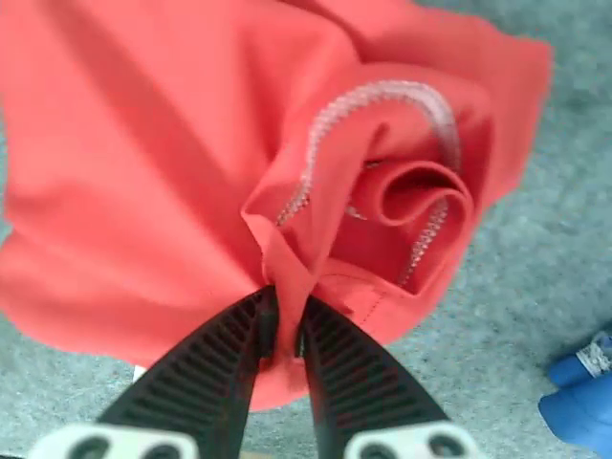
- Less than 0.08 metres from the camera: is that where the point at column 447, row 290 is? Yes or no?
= No.
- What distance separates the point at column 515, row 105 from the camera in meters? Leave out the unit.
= 0.135
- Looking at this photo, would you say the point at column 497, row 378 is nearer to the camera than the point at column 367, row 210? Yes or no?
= No.
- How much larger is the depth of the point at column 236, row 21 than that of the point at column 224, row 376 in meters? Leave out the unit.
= 0.033
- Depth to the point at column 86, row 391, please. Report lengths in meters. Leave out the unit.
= 0.244
